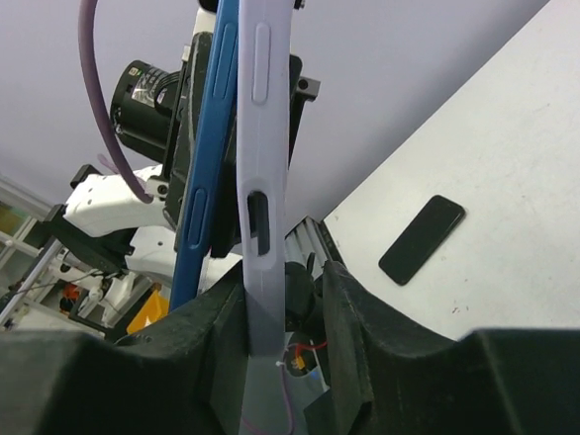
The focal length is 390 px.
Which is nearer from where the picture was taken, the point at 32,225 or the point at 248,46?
the point at 248,46

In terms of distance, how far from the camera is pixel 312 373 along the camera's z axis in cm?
60.9

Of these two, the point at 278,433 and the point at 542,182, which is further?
the point at 278,433

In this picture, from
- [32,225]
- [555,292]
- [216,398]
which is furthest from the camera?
[32,225]

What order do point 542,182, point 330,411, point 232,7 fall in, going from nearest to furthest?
1. point 232,7
2. point 542,182
3. point 330,411

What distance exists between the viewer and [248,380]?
0.71 meters

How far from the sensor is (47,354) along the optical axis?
0.03 metres

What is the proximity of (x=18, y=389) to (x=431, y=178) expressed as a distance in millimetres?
679

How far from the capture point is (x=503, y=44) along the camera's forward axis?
29.43 inches

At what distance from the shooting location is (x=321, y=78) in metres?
0.72

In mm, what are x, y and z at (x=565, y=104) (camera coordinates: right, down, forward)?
(384, -158, 531)

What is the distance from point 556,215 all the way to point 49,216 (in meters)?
0.60

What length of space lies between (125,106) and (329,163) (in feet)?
1.86

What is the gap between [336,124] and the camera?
771 millimetres

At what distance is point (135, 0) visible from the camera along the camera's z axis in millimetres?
599

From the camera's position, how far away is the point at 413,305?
0.54 metres

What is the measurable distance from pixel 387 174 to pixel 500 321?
37.6cm

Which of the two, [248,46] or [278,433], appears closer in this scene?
[248,46]

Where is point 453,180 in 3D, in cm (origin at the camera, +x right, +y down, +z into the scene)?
(25.9, -5.9, 61.1)

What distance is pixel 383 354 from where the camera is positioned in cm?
6.2

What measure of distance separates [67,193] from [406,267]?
62.3cm

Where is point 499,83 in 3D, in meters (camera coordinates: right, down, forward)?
(0.357, -0.229, 0.655)

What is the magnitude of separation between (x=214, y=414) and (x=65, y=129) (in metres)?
0.73
